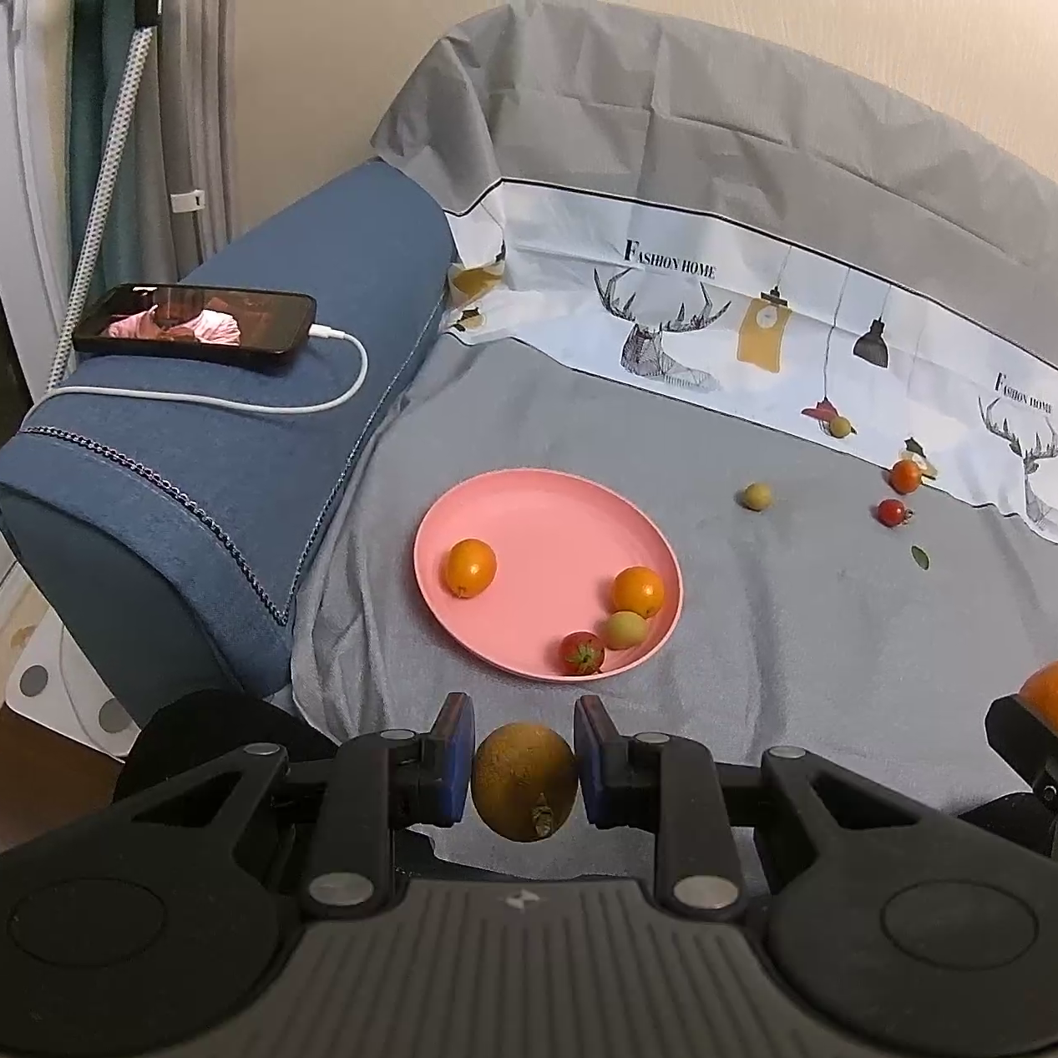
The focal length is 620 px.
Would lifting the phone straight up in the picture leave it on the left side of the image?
yes
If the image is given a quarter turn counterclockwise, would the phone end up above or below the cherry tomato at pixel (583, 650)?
below
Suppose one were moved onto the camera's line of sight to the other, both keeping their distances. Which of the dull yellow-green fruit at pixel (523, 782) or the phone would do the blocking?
the dull yellow-green fruit
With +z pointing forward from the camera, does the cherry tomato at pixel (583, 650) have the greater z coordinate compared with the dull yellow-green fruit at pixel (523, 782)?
yes
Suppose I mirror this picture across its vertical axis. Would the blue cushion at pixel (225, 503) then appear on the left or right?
right
